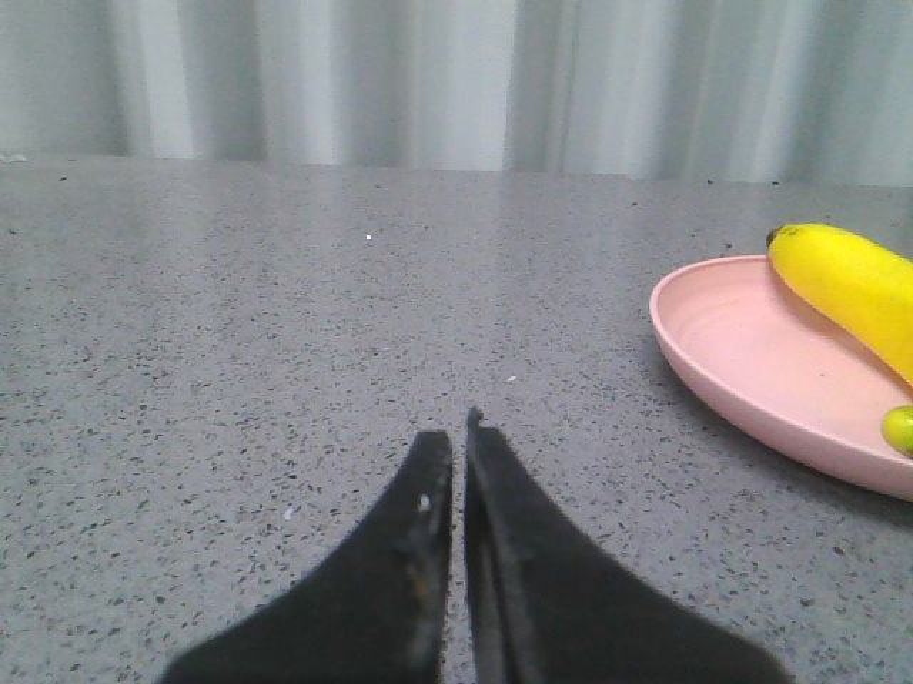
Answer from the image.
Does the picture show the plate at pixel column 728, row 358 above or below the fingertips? Above
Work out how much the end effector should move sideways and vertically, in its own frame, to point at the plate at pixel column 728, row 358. Right 0.128 meters / down 0.062 meters
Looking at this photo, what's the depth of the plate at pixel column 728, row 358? Approx. 0.327 meters
